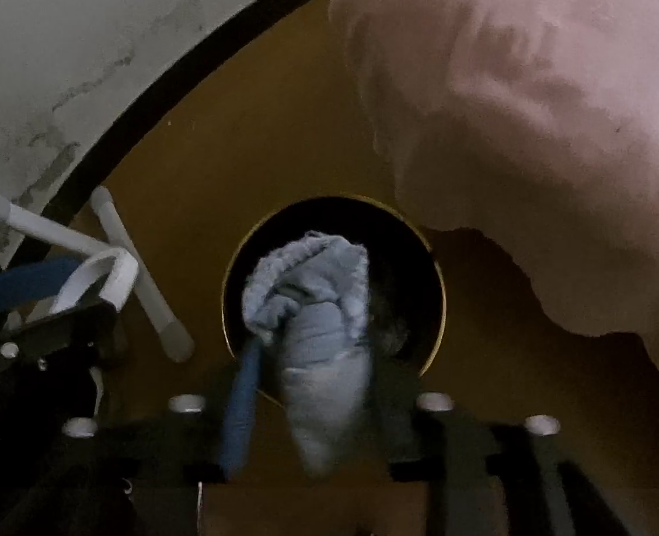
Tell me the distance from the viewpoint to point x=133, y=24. 610mm
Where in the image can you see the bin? x=433, y=275
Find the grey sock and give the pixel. x=316, y=310
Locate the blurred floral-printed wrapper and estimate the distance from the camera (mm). I can't spot any blurred floral-printed wrapper.
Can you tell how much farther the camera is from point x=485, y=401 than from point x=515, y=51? 276mm
